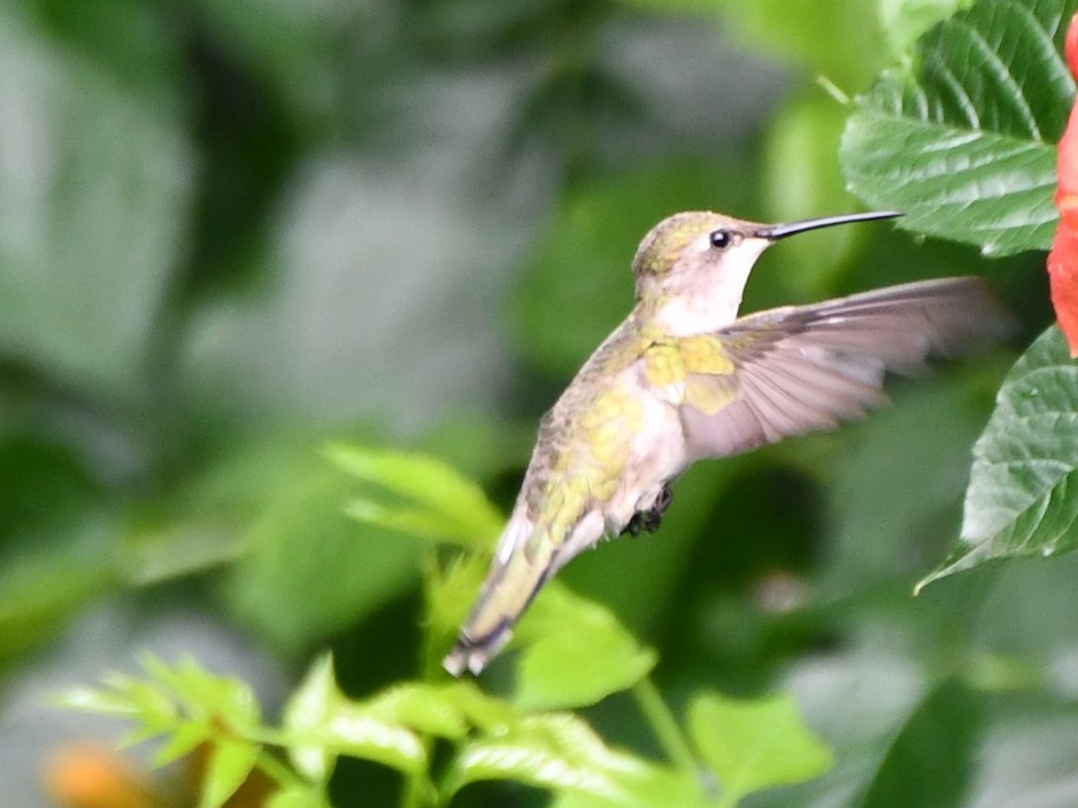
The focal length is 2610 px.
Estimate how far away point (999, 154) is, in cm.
37.0
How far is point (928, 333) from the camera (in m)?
0.367
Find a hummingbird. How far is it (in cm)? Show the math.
Pixel: (702, 393)
Edges: (446, 658), (971, 277)
Span in the image = √((971 − 446)² + (658 − 277)²) = 649 px
Physical span ≈ 10.2 cm
Distance from the camera = focal length × physical span ÷ span in the image = 2610 × 10.2 ÷ 649 = 41.0 cm
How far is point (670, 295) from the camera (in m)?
0.418
